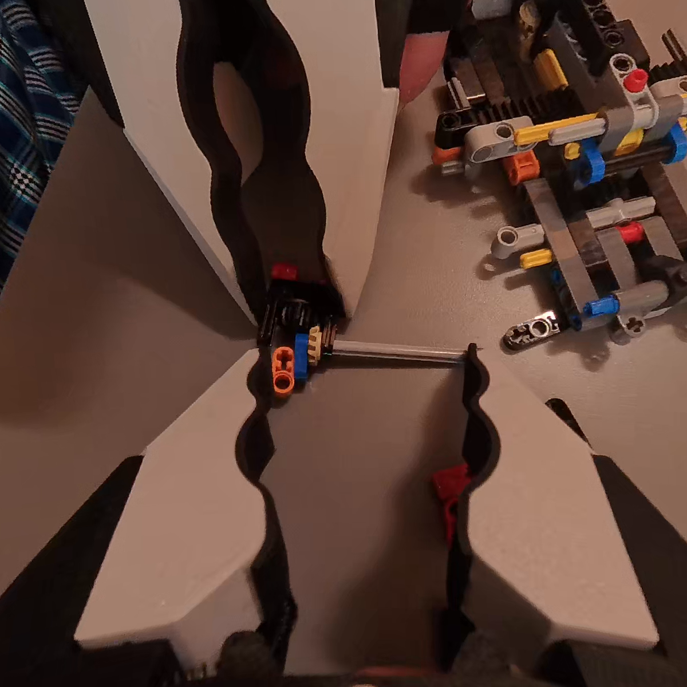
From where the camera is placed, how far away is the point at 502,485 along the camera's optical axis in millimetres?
80

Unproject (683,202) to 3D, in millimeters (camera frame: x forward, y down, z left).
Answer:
(154, -45, -113)

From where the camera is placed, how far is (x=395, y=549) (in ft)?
0.443

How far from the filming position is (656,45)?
0.187 metres

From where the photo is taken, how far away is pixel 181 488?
0.268 ft

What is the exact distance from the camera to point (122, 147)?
0.193 metres

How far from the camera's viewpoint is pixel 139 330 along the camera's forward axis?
167mm

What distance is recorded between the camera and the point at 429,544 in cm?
13.5

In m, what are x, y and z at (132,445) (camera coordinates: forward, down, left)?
(0.154, 0.035, 0.069)

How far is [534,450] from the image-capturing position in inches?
3.49

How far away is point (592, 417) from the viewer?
143mm

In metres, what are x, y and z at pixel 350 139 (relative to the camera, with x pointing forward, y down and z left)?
(0.122, -0.049, -0.002)
